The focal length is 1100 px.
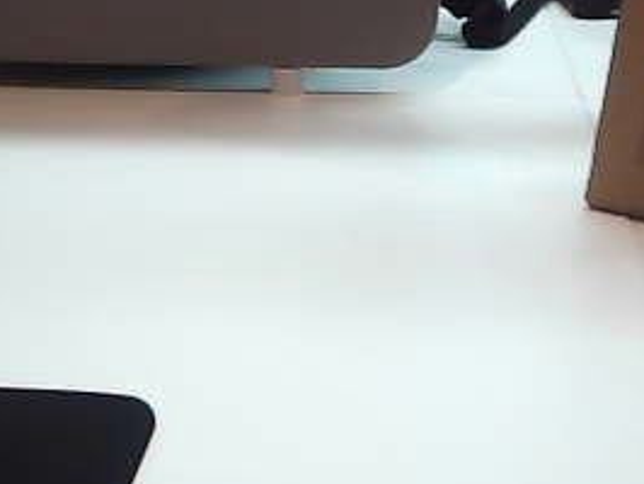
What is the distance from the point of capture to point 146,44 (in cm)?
75.0

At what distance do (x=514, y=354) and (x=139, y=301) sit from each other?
0.568 ft

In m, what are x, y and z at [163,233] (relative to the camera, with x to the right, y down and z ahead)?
(-0.084, -0.005, 0.581)

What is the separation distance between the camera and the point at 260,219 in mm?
597

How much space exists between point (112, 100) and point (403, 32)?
210 mm

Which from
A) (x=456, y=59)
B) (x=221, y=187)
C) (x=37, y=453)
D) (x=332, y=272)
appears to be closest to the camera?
(x=37, y=453)

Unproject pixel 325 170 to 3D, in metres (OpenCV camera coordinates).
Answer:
(0.002, -0.043, 0.660)

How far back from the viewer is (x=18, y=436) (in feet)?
1.343

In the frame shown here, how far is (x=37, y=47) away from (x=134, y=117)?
0.085 meters

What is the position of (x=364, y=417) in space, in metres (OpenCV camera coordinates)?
(0.016, 0.068, 0.426)

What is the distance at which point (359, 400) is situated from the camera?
0.437 meters

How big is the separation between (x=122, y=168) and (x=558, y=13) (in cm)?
48.2

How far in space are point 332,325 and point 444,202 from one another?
0.152 meters

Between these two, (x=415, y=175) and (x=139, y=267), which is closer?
(x=139, y=267)

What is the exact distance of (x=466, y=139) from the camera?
706 millimetres

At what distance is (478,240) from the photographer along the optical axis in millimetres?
571

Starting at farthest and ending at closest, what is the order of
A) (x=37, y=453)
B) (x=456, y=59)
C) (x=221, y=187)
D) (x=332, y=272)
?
(x=456, y=59), (x=221, y=187), (x=332, y=272), (x=37, y=453)

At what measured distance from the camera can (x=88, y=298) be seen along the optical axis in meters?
0.512

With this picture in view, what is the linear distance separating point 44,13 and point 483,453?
48.1 cm

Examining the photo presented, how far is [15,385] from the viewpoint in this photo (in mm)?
443

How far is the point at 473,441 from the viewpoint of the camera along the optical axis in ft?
1.352

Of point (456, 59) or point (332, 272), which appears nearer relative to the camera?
point (332, 272)

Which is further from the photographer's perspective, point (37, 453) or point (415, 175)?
point (415, 175)
